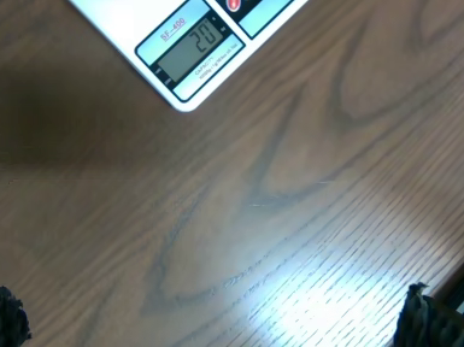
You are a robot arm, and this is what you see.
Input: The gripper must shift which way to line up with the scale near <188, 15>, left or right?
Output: I'm going with left.
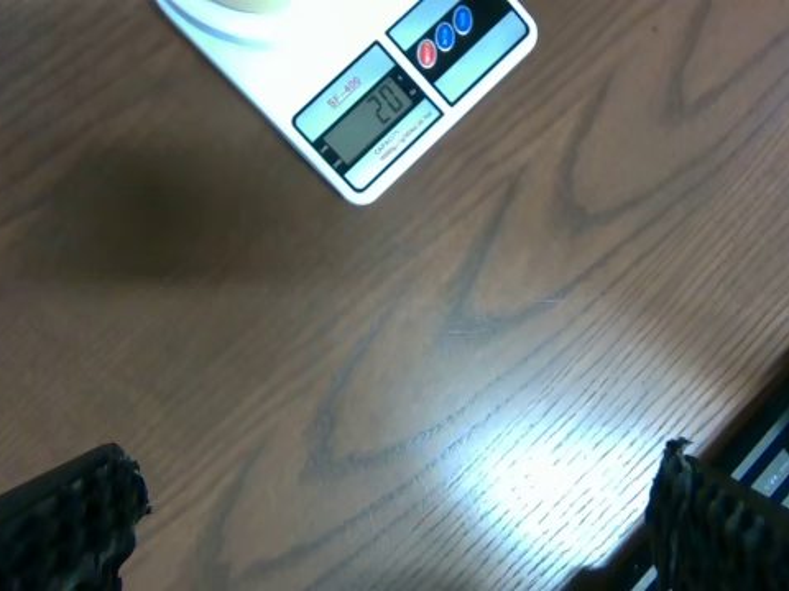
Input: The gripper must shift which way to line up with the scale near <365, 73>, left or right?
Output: I'm going with left.
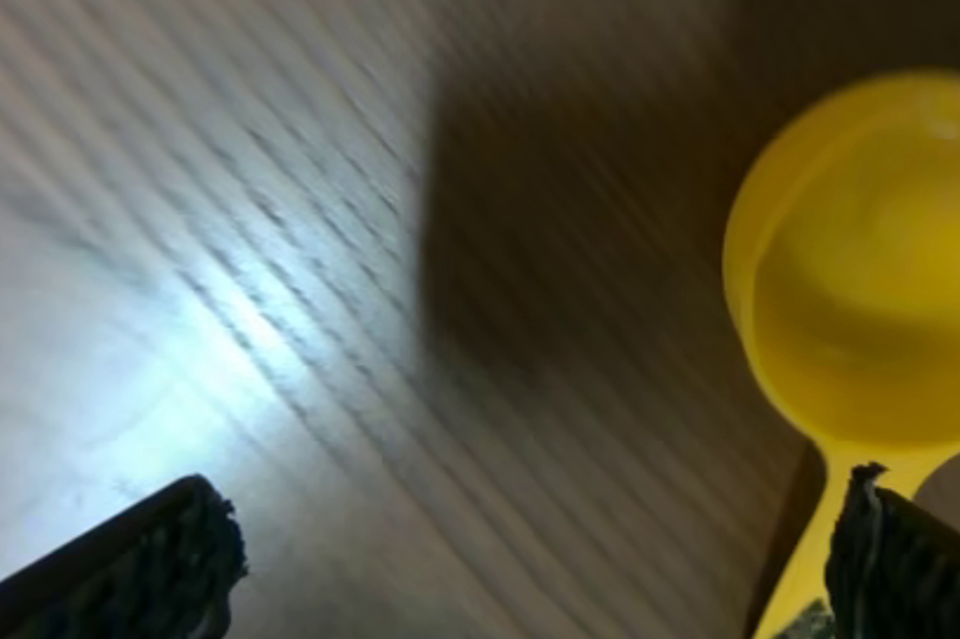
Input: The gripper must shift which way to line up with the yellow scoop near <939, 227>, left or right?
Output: I'm going with right.
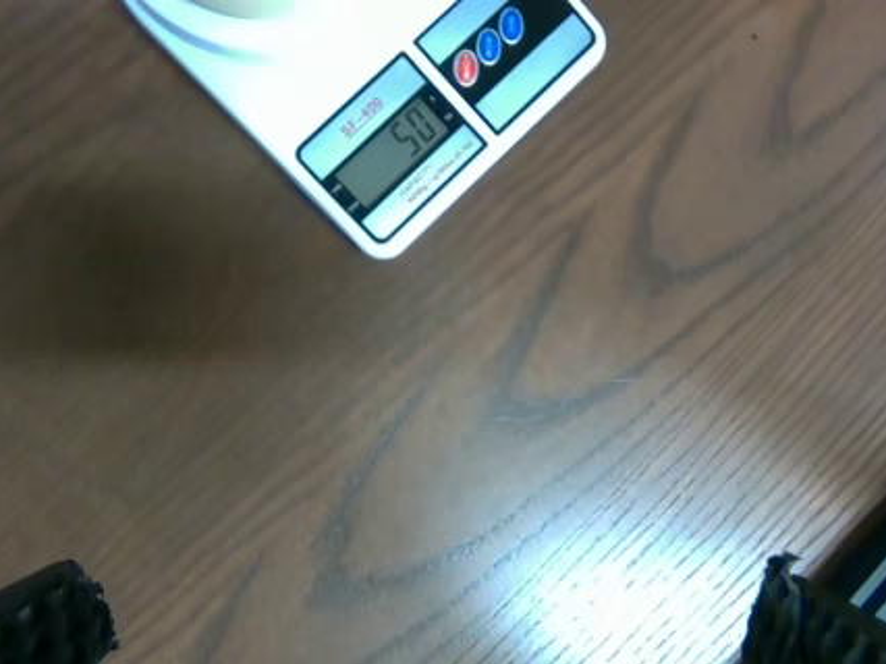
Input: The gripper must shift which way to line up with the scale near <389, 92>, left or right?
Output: I'm going with left.
